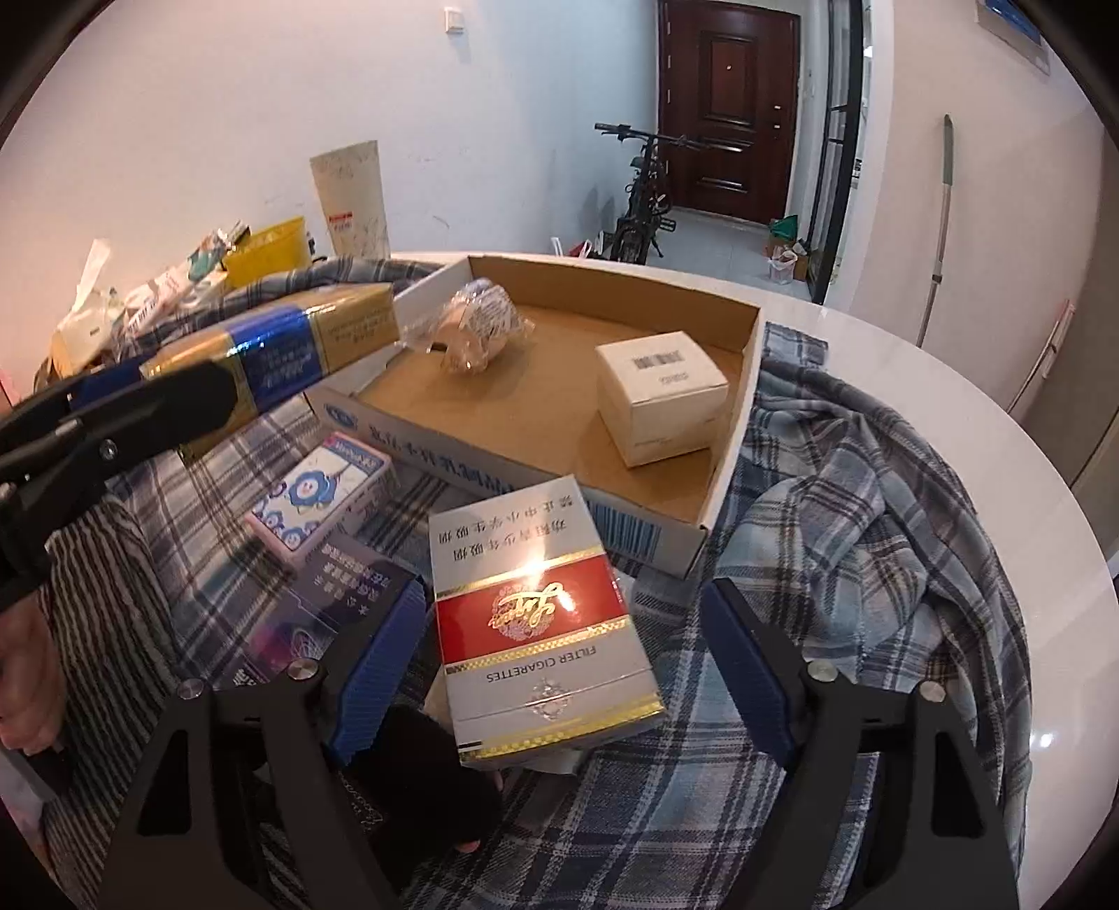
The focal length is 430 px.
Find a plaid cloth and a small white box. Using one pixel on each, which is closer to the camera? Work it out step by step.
Plaid cloth: at (848, 535), depth ≈ 15.3 cm
Small white box: at (662, 393), depth ≈ 18.5 cm
Depths: 15.3 < 18.5
Closer to the camera: plaid cloth
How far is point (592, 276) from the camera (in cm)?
29.2
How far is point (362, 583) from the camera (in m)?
0.152
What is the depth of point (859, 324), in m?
0.351
